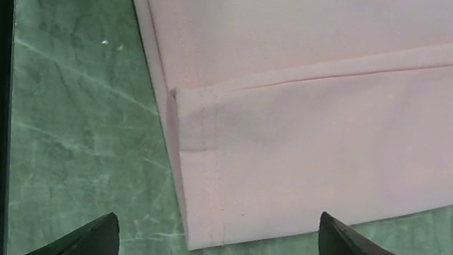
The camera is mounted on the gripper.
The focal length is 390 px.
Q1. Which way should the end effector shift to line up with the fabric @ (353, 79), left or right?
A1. Right.

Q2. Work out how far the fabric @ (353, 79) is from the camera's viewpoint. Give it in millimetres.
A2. Approximately 212 mm.

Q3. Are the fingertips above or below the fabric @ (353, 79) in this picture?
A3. Below.

